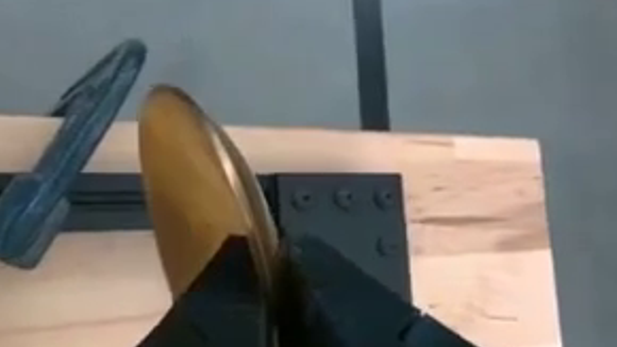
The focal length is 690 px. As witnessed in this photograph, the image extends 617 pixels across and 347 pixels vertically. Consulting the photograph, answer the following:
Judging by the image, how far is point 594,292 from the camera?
1.650 meters

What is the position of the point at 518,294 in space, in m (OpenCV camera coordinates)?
(0.104, 0.061, 0.369)

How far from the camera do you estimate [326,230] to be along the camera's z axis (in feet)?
0.967

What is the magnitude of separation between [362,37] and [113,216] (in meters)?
1.202

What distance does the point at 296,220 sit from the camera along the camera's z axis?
0.287 m

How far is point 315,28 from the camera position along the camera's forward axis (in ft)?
4.410

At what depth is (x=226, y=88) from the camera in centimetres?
122.2

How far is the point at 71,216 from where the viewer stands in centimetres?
24.0

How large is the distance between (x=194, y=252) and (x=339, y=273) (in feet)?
0.113

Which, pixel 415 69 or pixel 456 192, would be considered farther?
pixel 415 69

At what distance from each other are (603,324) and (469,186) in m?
1.446

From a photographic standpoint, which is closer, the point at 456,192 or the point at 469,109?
the point at 456,192

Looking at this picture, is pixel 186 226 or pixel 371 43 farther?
pixel 371 43

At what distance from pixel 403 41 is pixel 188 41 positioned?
48.3 centimetres

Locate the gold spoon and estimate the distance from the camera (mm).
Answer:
[190,175], 115 mm

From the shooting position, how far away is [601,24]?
1806mm

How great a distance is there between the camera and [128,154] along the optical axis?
0.265 m

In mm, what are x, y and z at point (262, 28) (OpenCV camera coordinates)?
(-88, -271, 1280)
